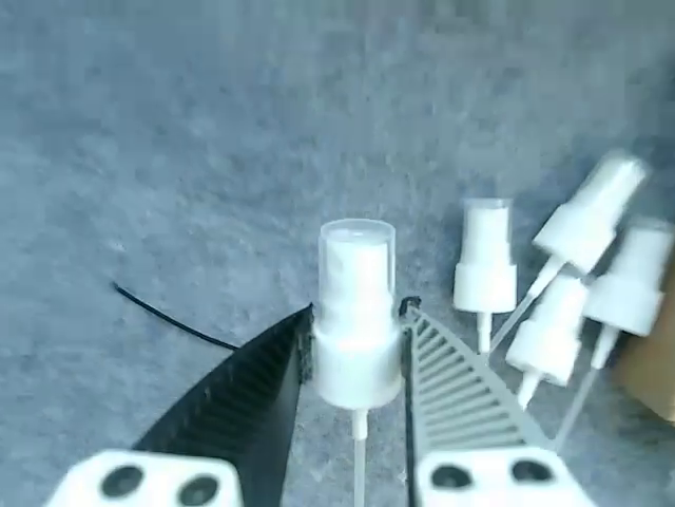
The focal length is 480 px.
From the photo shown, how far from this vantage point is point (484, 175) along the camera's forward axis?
0.184m

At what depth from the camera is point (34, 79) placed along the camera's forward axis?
0.194 metres

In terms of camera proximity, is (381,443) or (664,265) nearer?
(664,265)

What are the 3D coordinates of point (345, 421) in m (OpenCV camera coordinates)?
(0.004, 0.074, 0.207)

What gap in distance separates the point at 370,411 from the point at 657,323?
0.379 ft

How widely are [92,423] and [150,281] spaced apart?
7.4 cm

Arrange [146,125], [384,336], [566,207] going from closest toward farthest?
1. [384,336]
2. [566,207]
3. [146,125]

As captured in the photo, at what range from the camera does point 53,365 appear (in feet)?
0.708

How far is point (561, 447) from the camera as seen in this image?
0.657 ft

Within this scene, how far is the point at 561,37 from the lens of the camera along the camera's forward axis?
172 millimetres

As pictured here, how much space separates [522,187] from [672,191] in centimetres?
5.5

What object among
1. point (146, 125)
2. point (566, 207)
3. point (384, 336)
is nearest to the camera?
point (384, 336)

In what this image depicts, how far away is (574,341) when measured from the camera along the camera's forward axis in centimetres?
17.8

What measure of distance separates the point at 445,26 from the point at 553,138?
0.058m

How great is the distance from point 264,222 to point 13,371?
0.452ft

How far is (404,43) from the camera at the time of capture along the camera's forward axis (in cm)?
17.8

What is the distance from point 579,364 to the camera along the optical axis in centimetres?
19.4

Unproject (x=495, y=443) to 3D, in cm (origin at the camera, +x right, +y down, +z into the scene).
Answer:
(2.7, 3.3, 8.1)

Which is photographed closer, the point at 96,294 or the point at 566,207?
the point at 566,207

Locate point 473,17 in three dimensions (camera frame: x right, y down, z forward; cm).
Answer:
(5.0, -8.5, 17.4)

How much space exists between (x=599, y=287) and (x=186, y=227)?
0.163 m

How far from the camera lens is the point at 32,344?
0.215m

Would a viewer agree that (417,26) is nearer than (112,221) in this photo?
Yes
